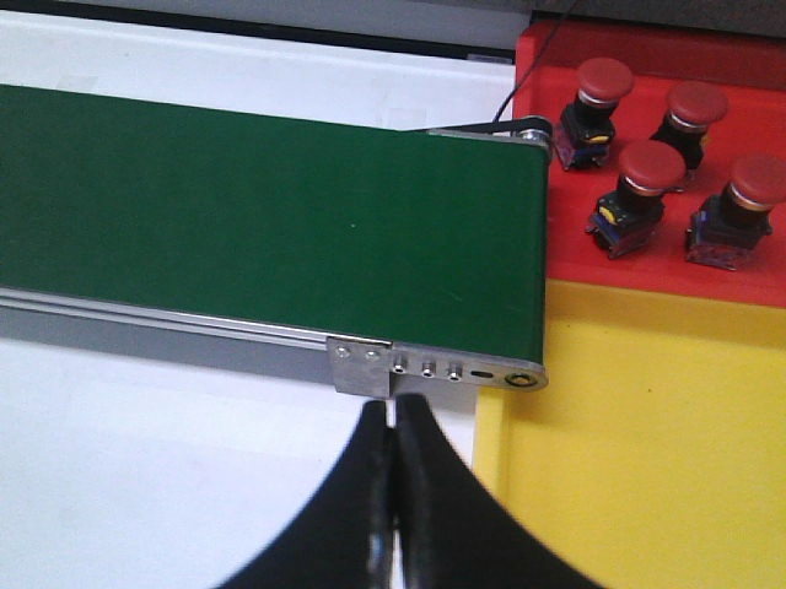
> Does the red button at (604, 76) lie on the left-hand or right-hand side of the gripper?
right
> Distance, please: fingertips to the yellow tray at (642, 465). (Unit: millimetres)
~271 mm
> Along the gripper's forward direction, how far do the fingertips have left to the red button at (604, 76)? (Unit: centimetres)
~32.4 cm
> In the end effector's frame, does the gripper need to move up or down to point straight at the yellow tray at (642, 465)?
down
